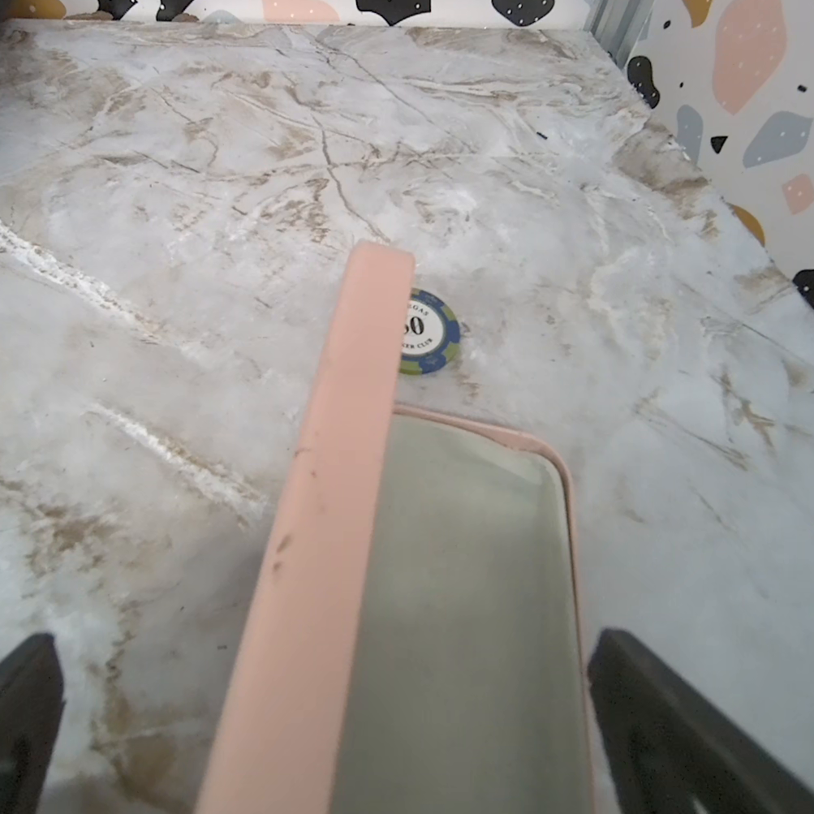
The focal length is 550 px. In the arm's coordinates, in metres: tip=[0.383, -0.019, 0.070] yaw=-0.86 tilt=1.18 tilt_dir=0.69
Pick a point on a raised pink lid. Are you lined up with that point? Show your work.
Raised pink lid: at (335, 474)
Going straight down, the gripper lands at: (334, 664)
Gap right in the picture ≈ -0.002 m
Gap up in the picture ≈ 0.019 m
Picture right, in the arm's axes = (cos(yaw), sin(yaw)) = (cos(-0.86), sin(-0.86)) = (0.652, -0.758)
Picture up, in the arm's axes = (-sin(yaw), cos(yaw)) = (0.758, 0.652)
Move = gap right × picture right + gap up × picture up = -0.002 × (0.652, -0.758) + 0.019 × (0.758, 0.652) = (0.013, 0.014) m
New position = tip + move = (0.383, -0.019) + (0.013, 0.014) = (0.396, -0.005) m
Length of the move = √(0.013² + 0.014²) = 0.019 m
Lined up (within 0.02 m)? 0.019 < 0.02, so yes
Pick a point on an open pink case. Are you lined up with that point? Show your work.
Open pink case: at (474, 591)
Going straight down, the gripper lands at: (334, 664)
Gap right in the picture ≈ 0.044 m
Gap up in the picture ≈ 0.031 m
Picture right, in the arm's axes = (cos(yaw), sin(yaw)) = (cos(-0.86), sin(-0.86)) = (0.652, -0.758)
Picture up, in the arm's axes = (-sin(yaw), cos(yaw)) = (0.758, 0.652)
Move = gap right × picture right + gap up × picture up = 0.044 × (0.652, -0.758) + 0.031 × (0.758, 0.652) = (0.052, -0.013) m
New position = tip + move = (0.383, -0.019) + (0.052, -0.013) = (0.435, -0.032) m
Length of the move = √(0.052² + (-0.013)²) = 0.054 m
Lined up (within 0.02 m)? 0.054 ≥ 0.02, so no
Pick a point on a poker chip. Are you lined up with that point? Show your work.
Poker chip: at (432, 334)
Going straight down, the gripper lands at: (334, 664)
Gap right in the picture ≈ 0.041 m
Gap up in the picture ≈ 0.121 m
Picture right, in the arm's axes = (cos(yaw), sin(yaw)) = (cos(-0.86), sin(-0.86)) = (0.652, -0.758)
Picture up, in the arm's axes = (-sin(yaw), cos(yaw)) = (0.758, 0.652)
Move = gap right × picture right + gap up × picture up = 0.041 × (0.652, -0.758) + 0.121 × (0.758, 0.652) = (0.118, 0.048) m
New position = tip + move = (0.383, -0.019) + (0.118, 0.048) = (0.501, 0.029) m
Length of the move = √(0.118² + 0.048²) = 0.127 m
Lined up (within 0.02 m)? 0.127 ≥ 0.02, so no
